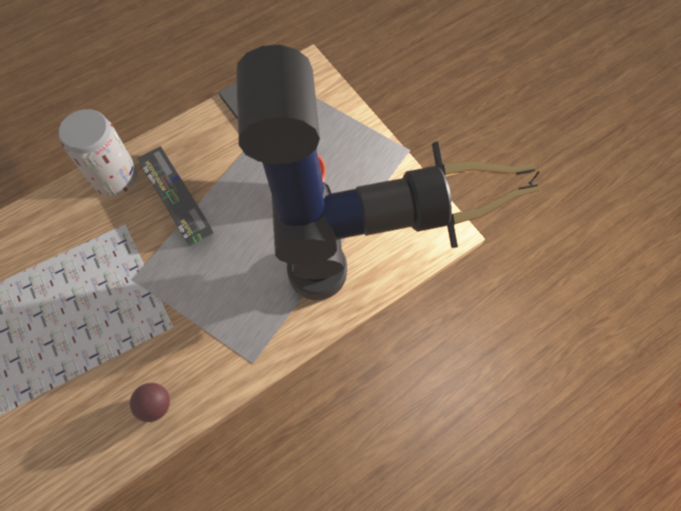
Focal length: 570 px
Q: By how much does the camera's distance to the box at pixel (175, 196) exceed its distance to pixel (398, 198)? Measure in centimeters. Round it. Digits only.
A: 29
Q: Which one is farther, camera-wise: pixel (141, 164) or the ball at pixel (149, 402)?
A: pixel (141, 164)
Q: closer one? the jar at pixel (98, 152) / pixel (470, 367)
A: jar at pixel (98, 152)
